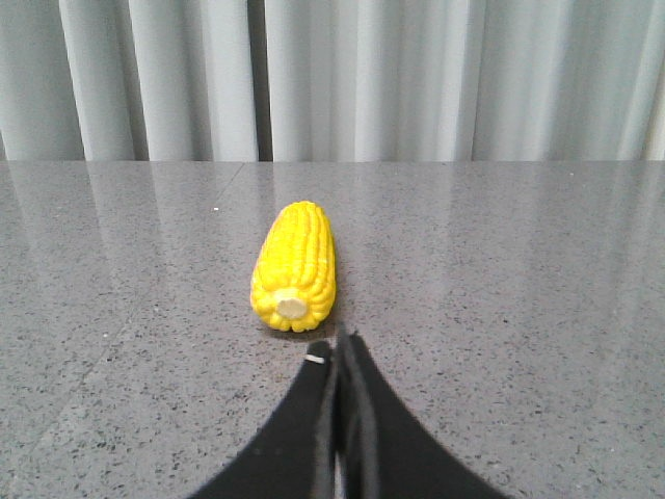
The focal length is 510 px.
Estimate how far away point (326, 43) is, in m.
0.660
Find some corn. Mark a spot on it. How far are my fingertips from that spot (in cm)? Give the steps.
Where the fingertips would meet: at (342, 378), depth ~ 11.7 cm
Corn: at (292, 296), depth ~ 28.6 cm
Ahead = object depth - fingertip depth = 28.6 - 11.7 = 16.9 cm
Right of the fingertips ~ -2.4 cm
Down from the fingertips ~ 0.1 cm
Straight-line distance = sqrt(ahead**2 + right**2 + down**2) = sqrt(16.9**2 + (-2.4)**2 + 0.1**2) = 17.1 cm
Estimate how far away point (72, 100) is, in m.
0.721
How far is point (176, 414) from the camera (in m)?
0.246
